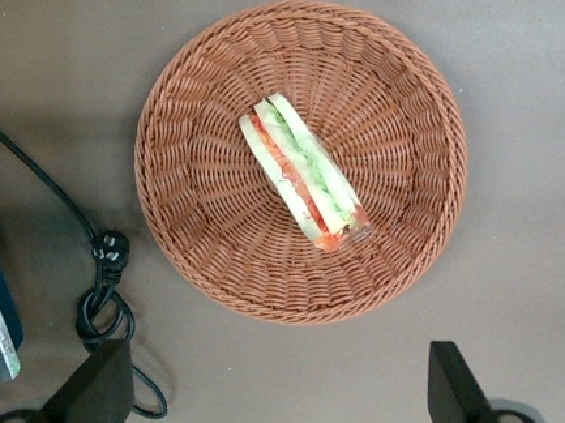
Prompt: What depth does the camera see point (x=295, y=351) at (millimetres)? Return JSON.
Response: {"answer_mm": 563}

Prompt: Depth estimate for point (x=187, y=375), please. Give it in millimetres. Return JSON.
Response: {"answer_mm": 581}

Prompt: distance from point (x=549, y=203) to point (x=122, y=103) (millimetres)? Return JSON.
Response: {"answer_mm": 434}

